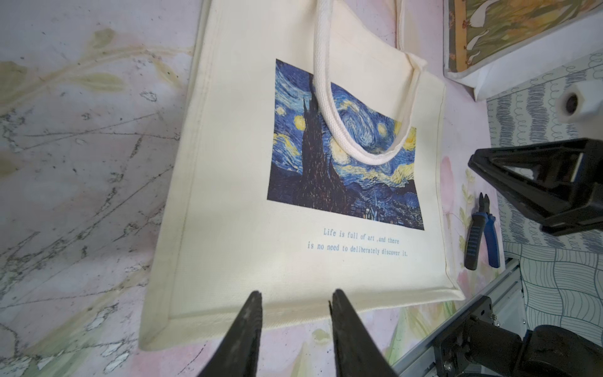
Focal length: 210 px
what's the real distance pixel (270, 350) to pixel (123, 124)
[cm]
21.9
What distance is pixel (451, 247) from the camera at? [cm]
38.0
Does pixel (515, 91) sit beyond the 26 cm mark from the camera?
yes
